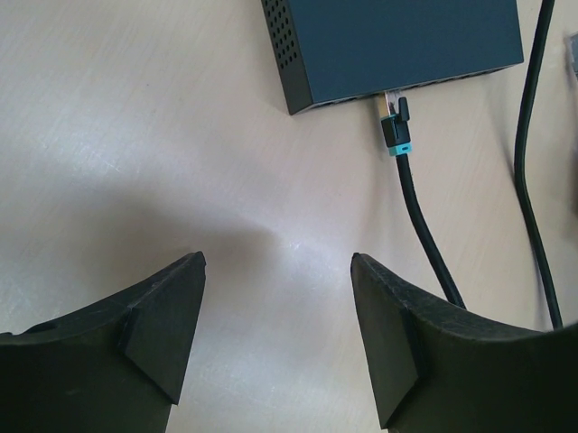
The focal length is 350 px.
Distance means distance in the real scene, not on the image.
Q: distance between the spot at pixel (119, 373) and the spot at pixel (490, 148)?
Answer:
0.258 m
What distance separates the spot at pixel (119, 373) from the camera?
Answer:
0.077 m
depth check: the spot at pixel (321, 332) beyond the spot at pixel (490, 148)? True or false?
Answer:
False
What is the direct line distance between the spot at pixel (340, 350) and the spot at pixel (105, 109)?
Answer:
0.169 m
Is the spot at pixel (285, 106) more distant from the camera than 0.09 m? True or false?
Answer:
True
